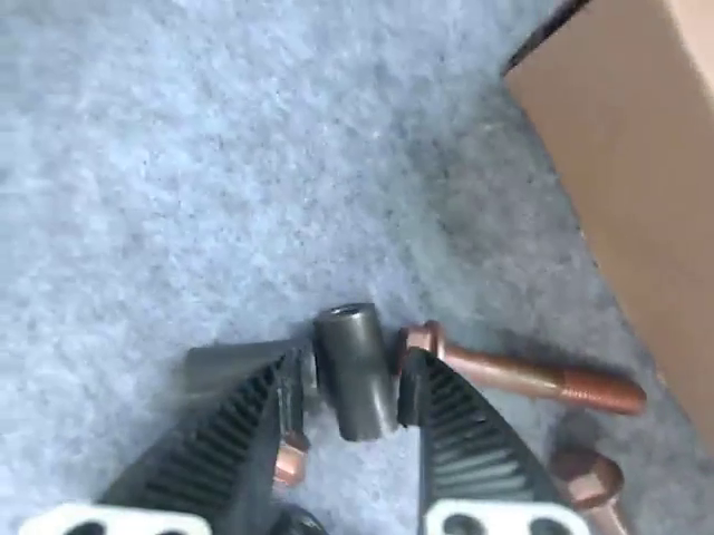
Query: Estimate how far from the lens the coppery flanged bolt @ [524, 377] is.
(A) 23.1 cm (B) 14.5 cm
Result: (B)
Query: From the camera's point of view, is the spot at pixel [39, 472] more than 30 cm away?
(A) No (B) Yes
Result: (A)
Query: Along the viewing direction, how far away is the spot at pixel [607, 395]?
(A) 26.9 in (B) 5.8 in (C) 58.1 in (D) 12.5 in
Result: (B)
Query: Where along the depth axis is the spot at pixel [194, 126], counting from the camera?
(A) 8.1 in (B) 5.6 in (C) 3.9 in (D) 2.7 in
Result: (B)
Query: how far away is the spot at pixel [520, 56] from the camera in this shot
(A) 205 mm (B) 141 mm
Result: (B)
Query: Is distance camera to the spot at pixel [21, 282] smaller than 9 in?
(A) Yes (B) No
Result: (A)
